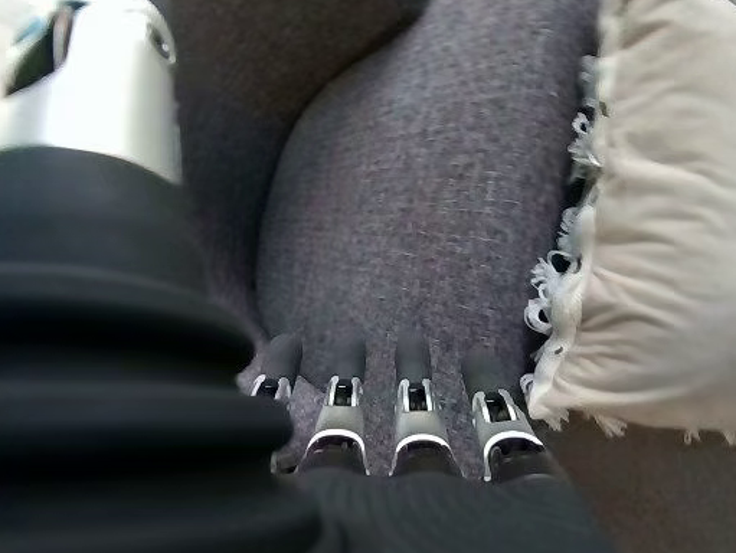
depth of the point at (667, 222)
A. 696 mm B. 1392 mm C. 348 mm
C
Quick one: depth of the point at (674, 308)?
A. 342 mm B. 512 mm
A
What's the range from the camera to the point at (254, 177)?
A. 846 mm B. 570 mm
A
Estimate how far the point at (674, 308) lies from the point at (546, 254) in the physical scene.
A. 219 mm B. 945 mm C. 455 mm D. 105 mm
D
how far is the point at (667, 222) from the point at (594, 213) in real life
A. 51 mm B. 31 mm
A
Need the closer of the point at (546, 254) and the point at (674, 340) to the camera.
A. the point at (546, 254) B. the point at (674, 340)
B
